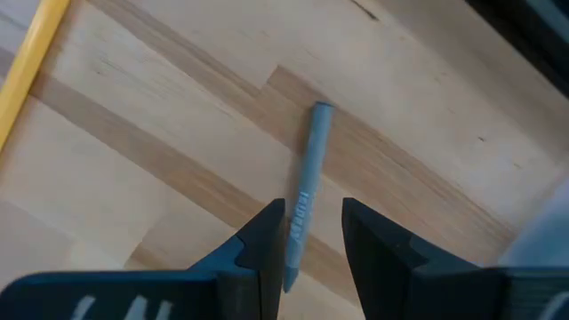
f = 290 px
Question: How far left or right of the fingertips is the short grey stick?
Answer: left by 0.3 cm

